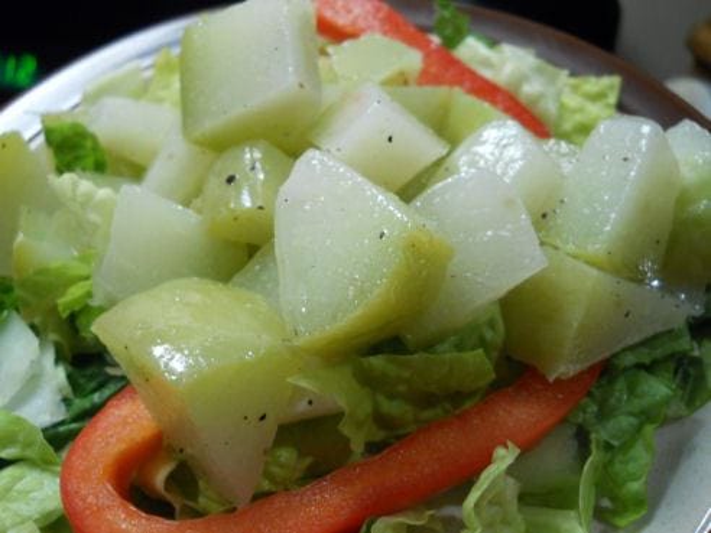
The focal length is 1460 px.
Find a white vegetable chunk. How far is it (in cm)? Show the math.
Pixel: (350, 257)
Opposite edges: (308, 152), (382, 338)
Apparent span = √((382 − 308)² + (338 − 152)²) = 200 px
True span ≈ 2.5 cm
Depth = focal length × true span / apparent span = 1460 × 2.5 / 200 = 18.2 cm
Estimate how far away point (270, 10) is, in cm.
20.5
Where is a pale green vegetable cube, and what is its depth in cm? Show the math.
Pixel: (208, 374)
Opposite edges: (156, 288), (260, 470)
Apparent span = √((260 − 156)² + (470 − 288)²) = 210 px
True span ≈ 2.6 cm
Depth = focal length × true span / apparent span = 1460 × 2.6 / 210 = 18.1 cm
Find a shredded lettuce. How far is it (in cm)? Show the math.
Pixel: (399, 390)
Opposite edges: (295, 383), (493, 376)
Apparent span = √((493 − 295)² + (383 − 376)²) = 198 px
True span ≈ 2.6 cm
Depth = focal length × true span / apparent span = 1460 × 2.6 / 198 = 19.2 cm
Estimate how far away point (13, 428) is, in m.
0.20
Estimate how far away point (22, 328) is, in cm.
21.1
